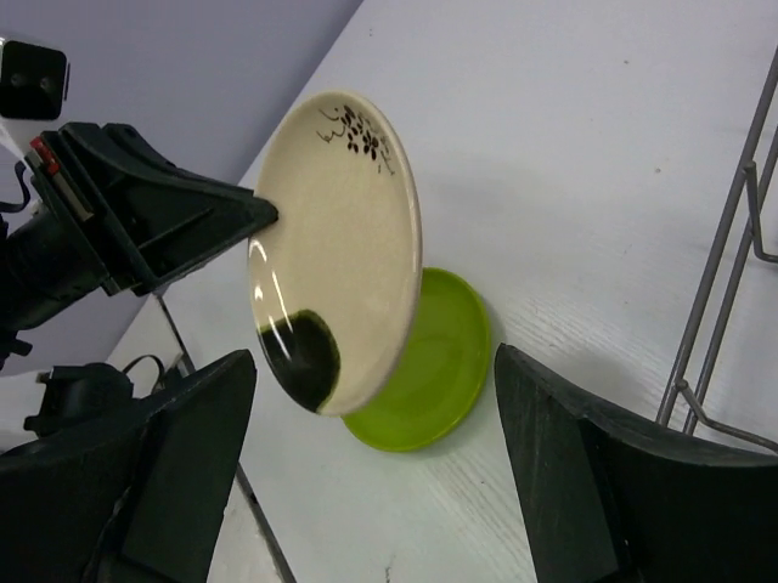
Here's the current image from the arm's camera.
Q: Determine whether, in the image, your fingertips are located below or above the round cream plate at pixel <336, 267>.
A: Below.
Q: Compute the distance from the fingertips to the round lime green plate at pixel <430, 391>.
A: 223 mm.
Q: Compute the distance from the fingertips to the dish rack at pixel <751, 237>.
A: 246 mm.
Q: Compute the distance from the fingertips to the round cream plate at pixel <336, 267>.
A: 86 mm.
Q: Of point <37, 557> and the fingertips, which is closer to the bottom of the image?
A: Point <37, 557>.
